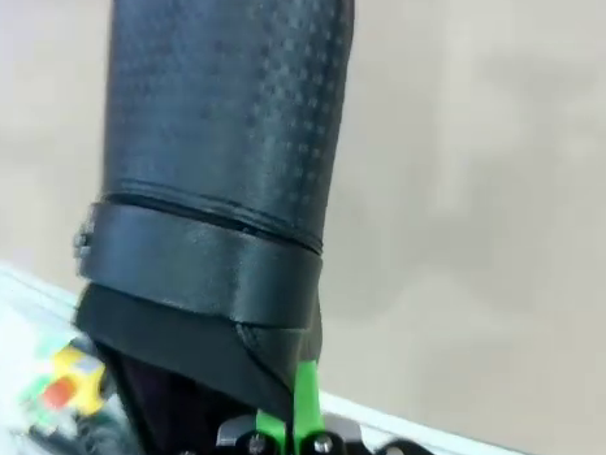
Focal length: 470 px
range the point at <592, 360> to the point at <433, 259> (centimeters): 14.7
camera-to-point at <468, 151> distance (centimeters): 28.6
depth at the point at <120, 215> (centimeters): 10.1
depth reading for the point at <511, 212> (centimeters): 28.7
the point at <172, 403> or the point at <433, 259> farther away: point at <433, 259>
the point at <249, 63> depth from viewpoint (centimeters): 9.7
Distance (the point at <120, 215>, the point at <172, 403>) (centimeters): 5.3
